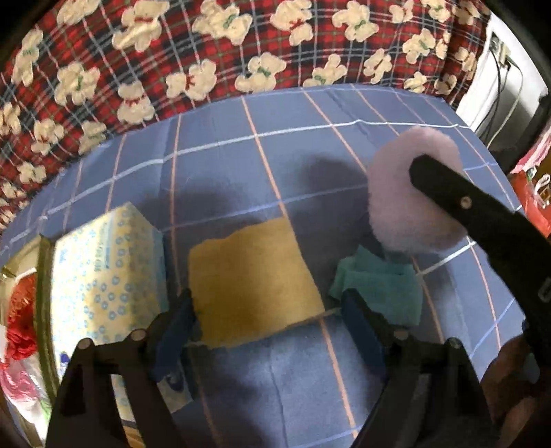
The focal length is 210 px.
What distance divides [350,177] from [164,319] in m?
0.18

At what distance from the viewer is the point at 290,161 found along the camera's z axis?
7.33 inches

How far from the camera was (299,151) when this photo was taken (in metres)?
0.19

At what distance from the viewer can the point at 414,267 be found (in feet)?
0.45

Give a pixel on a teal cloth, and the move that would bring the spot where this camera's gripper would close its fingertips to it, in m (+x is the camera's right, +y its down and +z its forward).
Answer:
(386, 289), offset (0.078, 0.001, -0.009)

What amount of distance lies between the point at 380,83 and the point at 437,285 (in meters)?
0.34

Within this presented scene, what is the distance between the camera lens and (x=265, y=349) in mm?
118

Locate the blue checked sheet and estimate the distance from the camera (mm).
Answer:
(241,165), 185 mm

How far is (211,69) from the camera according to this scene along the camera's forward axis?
205 millimetres

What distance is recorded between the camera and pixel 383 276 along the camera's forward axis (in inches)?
4.88

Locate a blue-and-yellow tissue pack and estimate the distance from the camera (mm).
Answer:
(107,276), 86 mm

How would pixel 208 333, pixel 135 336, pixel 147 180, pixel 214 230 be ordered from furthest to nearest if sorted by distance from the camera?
pixel 147 180, pixel 214 230, pixel 208 333, pixel 135 336

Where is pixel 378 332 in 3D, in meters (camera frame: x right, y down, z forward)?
(0.044, 0.039, 0.070)

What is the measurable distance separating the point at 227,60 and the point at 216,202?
203 mm

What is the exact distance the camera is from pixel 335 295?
12.7 centimetres

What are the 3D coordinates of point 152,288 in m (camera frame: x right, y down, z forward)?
(-0.072, 0.032, 0.112)

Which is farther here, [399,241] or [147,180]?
[147,180]

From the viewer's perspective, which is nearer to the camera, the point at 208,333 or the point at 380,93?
the point at 208,333

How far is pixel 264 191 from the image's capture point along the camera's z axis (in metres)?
0.17

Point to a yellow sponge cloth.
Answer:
(255, 279)

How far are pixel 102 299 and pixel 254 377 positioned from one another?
3.93 inches
